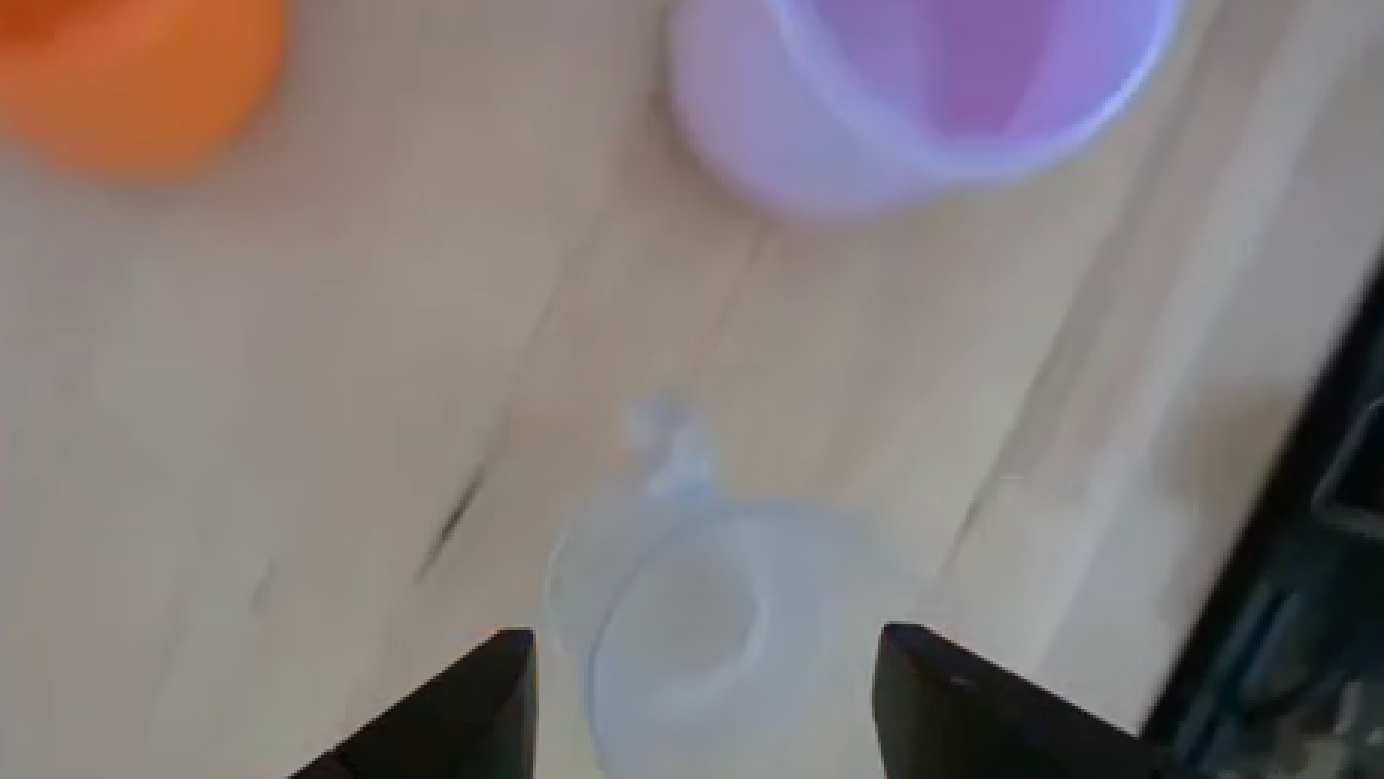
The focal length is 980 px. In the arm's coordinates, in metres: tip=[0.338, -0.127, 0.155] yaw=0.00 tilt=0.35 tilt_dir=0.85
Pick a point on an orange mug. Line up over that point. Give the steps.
Orange mug: at (107, 46)
Going straight down, the gripper lands at: (492, 522)
Error right in the picture ≈ -0.074 m
Error up in the picture ≈ 0.088 m
Picture right, in the arm's axes = (cos(yaw), sin(yaw)) = (cos(0.00), sin(0.00)) = (1.000, 0.000)
Picture up, in the arm's axes = (-sin(yaw), cos(yaw)) = (0.000, 1.000)
Move = error right × picture right + error up × picture up = -0.074 × (1.000, 0.000) + 0.088 × (0.000, 1.000) = (-0.074, 0.088) m
New position = tip + move = (0.338, -0.127) + (-0.074, 0.088) = (0.264, -0.039) m
Length of the move = √((-0.074)² + 0.088²) = 0.115 m
Lined up to begin with (within 0.02 m)? 0.115 ≥ 0.02, so no
